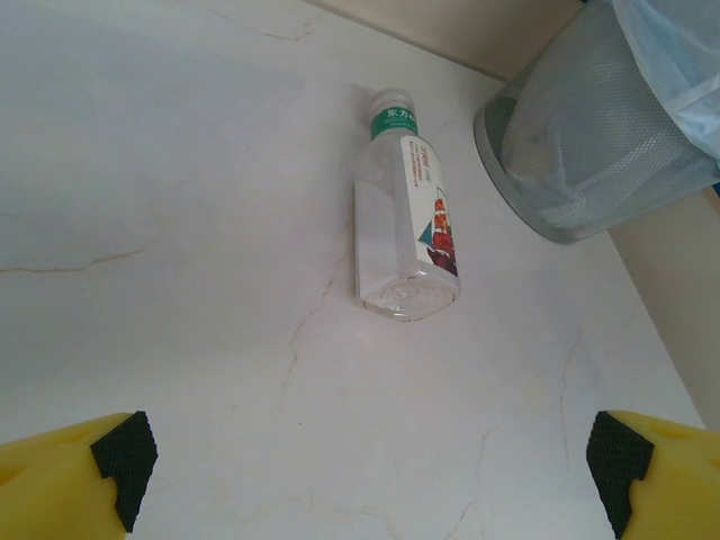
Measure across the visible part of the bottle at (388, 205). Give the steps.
True size ≈ 6.8 cm
Edges: (356, 208), (446, 201)
Size in the image = √((446 - 356)² + (208 - 201)²) = 90 px
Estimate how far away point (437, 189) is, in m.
0.32
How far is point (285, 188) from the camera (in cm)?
32.2
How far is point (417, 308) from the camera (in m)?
0.30
